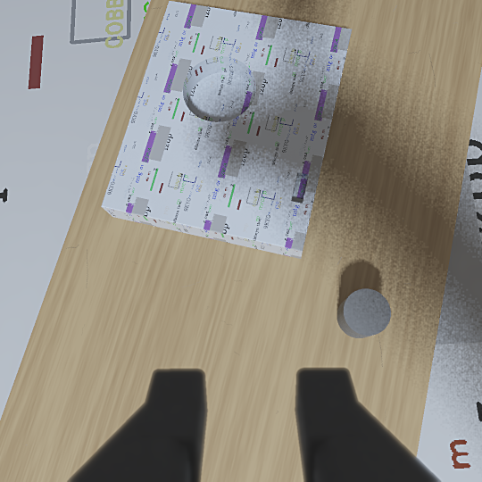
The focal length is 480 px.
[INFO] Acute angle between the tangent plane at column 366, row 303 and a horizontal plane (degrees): 0
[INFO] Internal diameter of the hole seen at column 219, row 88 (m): 0.052
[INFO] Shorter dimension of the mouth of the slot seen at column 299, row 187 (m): 0.008
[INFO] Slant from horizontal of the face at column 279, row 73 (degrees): 0
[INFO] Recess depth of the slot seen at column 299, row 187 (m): 0.009
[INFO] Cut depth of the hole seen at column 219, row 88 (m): 0.019
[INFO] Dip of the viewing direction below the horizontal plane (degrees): 75
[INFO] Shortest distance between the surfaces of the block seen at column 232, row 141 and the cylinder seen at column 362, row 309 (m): 0.040
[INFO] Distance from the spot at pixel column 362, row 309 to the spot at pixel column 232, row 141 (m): 0.140
